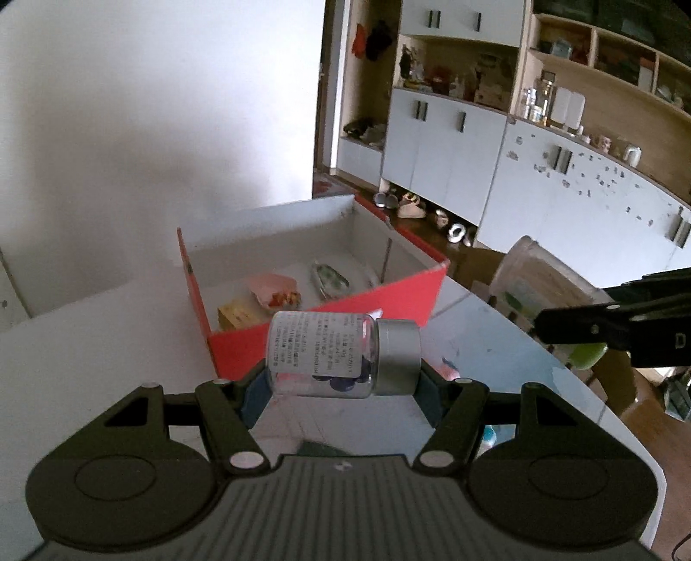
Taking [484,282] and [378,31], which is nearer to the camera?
[484,282]

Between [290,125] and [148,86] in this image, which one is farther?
[290,125]

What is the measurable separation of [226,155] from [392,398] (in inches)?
40.26

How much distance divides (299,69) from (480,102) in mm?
1444

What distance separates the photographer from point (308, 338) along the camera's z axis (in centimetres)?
12.9

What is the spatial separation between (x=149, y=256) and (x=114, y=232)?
0.558 ft

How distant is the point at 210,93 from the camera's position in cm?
86.0

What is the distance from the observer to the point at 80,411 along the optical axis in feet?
0.85

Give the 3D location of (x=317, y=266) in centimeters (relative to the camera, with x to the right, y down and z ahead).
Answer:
(-4.0, -3.0, 49.7)

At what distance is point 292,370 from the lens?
0.412 ft

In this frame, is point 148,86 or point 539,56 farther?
point 539,56

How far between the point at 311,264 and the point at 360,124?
270.1cm

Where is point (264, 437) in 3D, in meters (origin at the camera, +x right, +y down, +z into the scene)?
(-0.077, 0.148, 0.287)

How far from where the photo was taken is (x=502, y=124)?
1.61m

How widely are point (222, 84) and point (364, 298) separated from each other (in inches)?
38.18

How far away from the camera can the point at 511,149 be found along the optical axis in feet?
5.35

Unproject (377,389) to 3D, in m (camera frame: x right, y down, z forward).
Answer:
(0.014, 0.043, 0.130)

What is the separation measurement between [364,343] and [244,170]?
114.1 cm

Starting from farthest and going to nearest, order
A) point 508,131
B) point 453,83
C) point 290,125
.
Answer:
point 453,83, point 508,131, point 290,125

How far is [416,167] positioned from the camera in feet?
7.50

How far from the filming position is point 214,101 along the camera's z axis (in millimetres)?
888

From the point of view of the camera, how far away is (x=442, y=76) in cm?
208.2

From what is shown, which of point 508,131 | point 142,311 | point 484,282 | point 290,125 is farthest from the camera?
point 508,131
